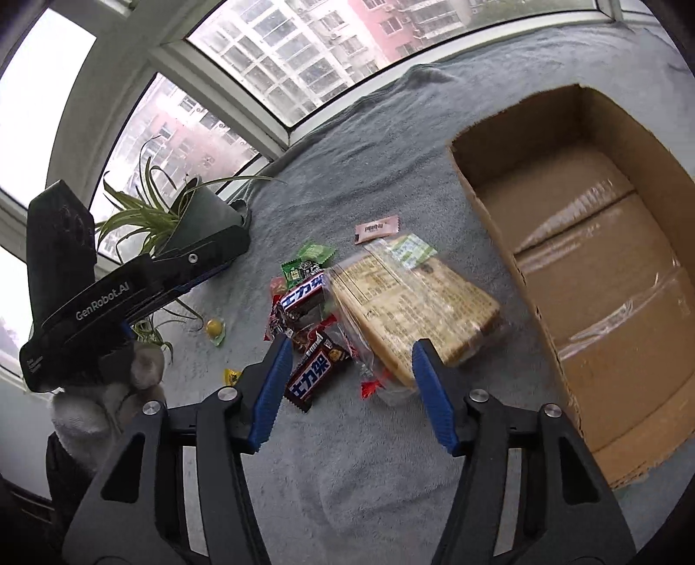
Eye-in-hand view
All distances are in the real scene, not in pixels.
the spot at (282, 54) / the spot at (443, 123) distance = 29.7 centimeters
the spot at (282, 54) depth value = 32.7 centimeters
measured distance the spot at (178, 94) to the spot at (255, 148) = 19.6 centimeters
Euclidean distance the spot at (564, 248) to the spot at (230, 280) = 43.0 centimeters
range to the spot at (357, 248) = 27.6 centimeters
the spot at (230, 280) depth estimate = 39.8 centimeters
